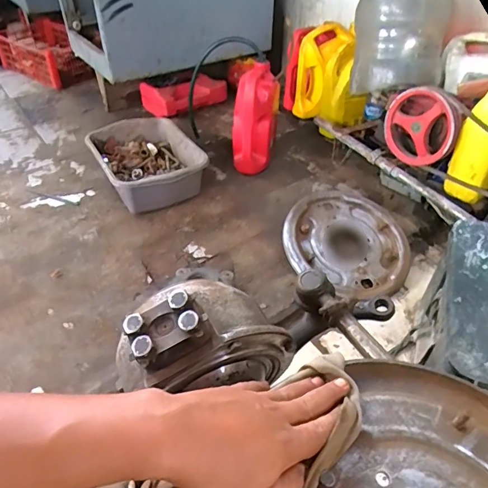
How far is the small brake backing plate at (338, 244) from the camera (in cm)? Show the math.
Endpoints: (283, 244), (409, 245)
Physical size ≈ 29.5 cm
Apparent size = sqrt((409 - 283)^2 + (245 - 244)^2) = 126 px
Focal length ≈ 430 px
Depth = focal length * physical size / apparent size = 430 * 29.5 / 126 = 100.7 cm
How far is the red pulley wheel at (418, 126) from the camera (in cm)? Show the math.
Endpoints: (421, 86), (421, 166)
Physical size ≈ 19.6 cm
Apparent size = 166 - 86 = 80 px
Depth = focal length * physical size / apparent size = 430 * 19.6 / 80 = 105.3 cm
